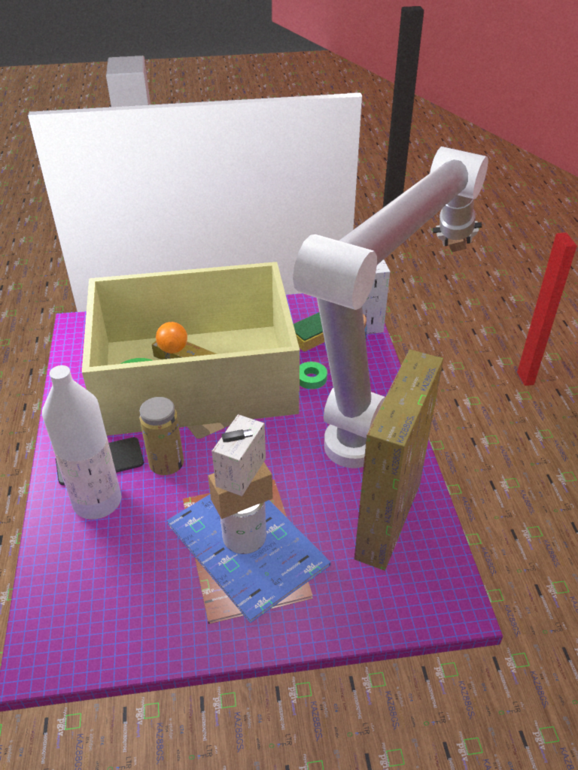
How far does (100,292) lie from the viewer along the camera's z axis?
5.096 ft

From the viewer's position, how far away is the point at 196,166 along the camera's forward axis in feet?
5.983

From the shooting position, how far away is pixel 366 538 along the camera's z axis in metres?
1.177

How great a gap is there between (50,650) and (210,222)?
118.1 centimetres

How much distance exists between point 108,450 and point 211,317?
0.501 meters

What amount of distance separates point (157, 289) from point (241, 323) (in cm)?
21.0

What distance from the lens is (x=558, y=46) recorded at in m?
3.856

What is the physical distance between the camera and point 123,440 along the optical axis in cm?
142.1

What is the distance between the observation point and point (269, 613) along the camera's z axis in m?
1.159

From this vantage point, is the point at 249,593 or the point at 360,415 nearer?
the point at 249,593

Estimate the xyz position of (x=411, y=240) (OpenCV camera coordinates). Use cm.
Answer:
(60.0, -71.0, 358.4)

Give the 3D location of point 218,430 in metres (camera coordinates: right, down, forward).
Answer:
(-0.140, 0.090, 1.451)

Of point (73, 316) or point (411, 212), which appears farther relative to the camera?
point (73, 316)

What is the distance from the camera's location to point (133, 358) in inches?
63.29

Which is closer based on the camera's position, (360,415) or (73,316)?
(360,415)

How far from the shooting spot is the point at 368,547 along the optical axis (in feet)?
3.908

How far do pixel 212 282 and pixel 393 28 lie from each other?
158.48 inches
